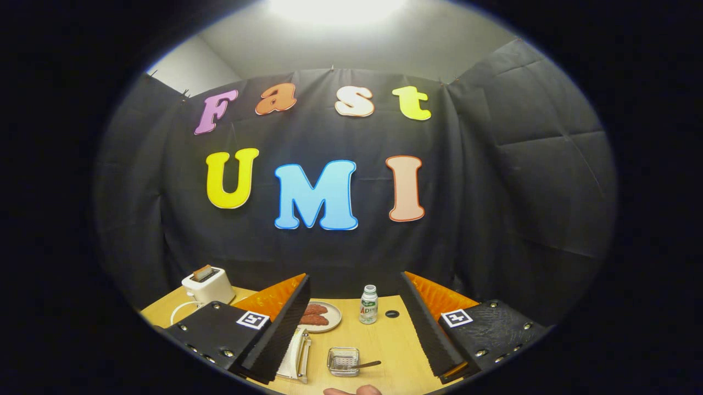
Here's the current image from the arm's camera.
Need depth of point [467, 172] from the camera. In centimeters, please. 74.1 cm
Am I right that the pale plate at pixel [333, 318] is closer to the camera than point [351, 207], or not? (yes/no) yes
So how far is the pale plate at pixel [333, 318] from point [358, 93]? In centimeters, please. 112.2 cm
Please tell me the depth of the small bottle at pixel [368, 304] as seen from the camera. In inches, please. 18.5 in
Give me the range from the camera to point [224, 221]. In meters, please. 0.683 m
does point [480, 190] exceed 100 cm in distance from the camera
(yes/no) no
